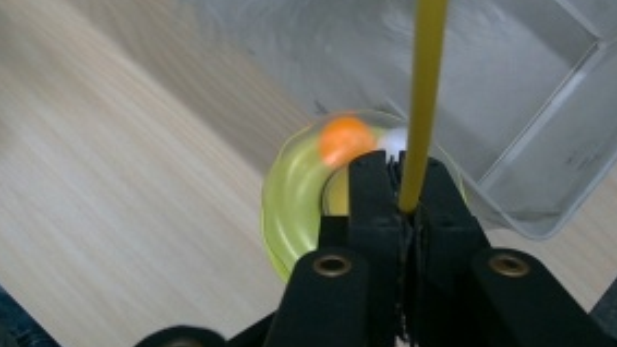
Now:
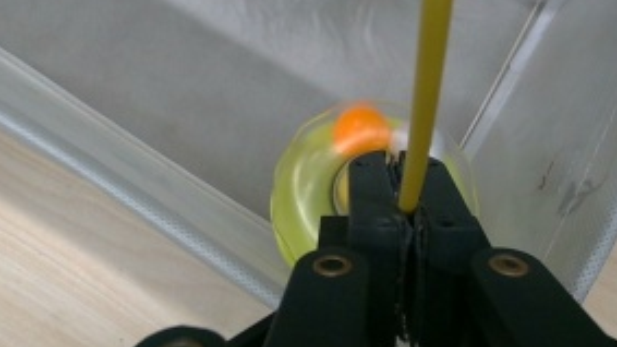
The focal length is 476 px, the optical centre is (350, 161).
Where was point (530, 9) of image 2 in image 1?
[571, 68]
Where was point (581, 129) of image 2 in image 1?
[595, 134]
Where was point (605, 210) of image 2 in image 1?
[601, 162]
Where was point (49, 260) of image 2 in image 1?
[223, 164]
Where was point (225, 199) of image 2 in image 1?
hidden
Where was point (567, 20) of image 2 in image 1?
[595, 79]
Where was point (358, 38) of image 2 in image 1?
[455, 62]
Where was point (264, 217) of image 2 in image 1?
hidden
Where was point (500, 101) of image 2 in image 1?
[540, 123]
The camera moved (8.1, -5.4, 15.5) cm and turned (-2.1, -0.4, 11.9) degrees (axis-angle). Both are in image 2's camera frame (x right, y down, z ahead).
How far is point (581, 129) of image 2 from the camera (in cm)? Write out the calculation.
In image 1: (595, 134)
Lens distortion: small
With the camera's turn undone = (595, 134) rotated by (2.1, 0.4, -11.9) degrees = (588, 66)
Parallax in y = 66 - 129 = -63 px
Pixels from centre = 66 - 161 = -95 px
Depth = (focal length × move down - pixels from centre × move ahead) / parallax = (476 × (-5.4) - (-95) × 15.5) / (-63) = (-2570.4 - (-1472.5)) / (-63) = -1097.9 / (-63) = 17.4 cm
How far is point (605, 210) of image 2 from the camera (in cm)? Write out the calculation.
In image 1: (601, 162)
Lens distortion: small
With the camera's turn undone = (601, 162) rotated by (2.1, 0.4, -11.9) degrees = (599, 92)
Parallax in y = 92 - 210 = -118 px
Pixels from centre = 92 - 161 = -69 px
Depth = (focal length × move down - pixels from centre × move ahead) / parallax = (476 × (-5.4) - (-69) × 15.5) / (-118) = (-2570.4 - (-1069.5)) / (-118) = -1500.9 / (-118) = 12.7 cm
